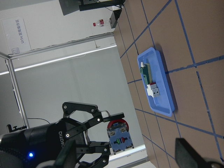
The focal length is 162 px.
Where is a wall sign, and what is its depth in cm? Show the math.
Position in the image: (15, 35)
Endpoints: (5, 38), (26, 32)
Apparent size = √((26 - 5)² + (38 - 32)²) = 22 px
Actual size ≈ 30.5 cm
Distance from the camera = focal length · actual size / apparent size = 162 · 30.5 / 22 = 224.6 cm
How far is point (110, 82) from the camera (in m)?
2.509
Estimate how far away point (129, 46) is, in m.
1.133
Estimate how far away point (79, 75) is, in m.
2.459
